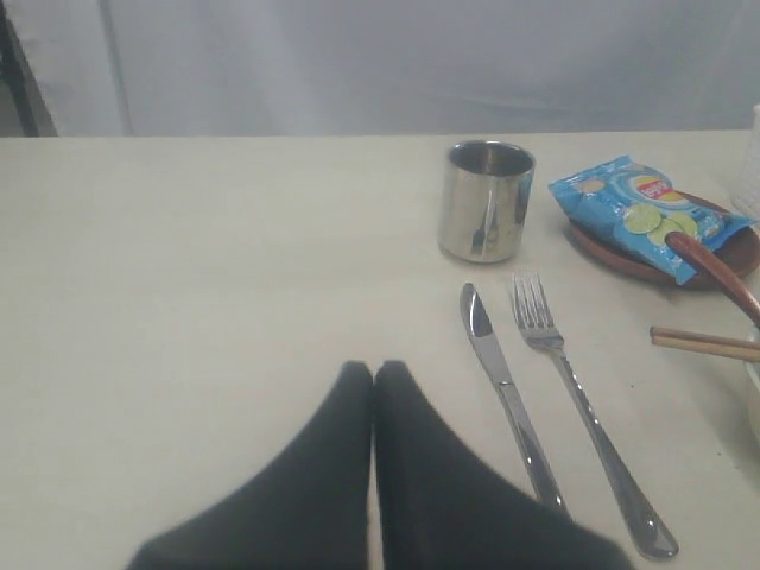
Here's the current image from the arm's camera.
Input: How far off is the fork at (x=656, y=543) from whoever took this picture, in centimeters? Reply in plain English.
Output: The depth of the fork at (x=656, y=543) is 27.7 centimeters.
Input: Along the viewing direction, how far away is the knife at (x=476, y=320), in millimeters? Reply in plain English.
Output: The z-distance from the camera to the knife at (x=476, y=320) is 405 millimeters.
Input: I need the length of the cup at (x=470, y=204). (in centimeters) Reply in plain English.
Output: Along its longest axis, the cup at (x=470, y=204) measures 9.6 centimeters.
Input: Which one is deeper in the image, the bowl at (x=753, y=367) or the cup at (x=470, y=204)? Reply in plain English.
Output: Between the bowl at (x=753, y=367) and the cup at (x=470, y=204), the one that lies farther from the camera is the cup.
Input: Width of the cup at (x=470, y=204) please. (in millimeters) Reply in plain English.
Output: To fit around the cup at (x=470, y=204), the fingers should spread 62 millimeters.
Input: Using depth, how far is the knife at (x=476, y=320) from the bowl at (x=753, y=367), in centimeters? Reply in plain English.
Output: The distance from the knife at (x=476, y=320) to the bowl at (x=753, y=367) is 16.1 centimeters.
